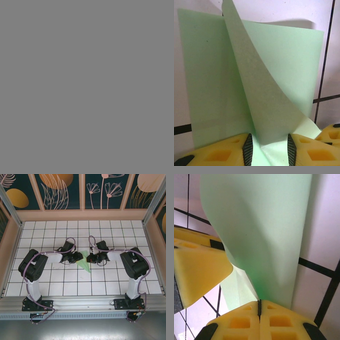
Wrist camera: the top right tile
Measure the gap from the fingertips to the paper located at (272, 91).
Options: 12.0 cm | 6.2 cm | 3.2 cm
3.2 cm
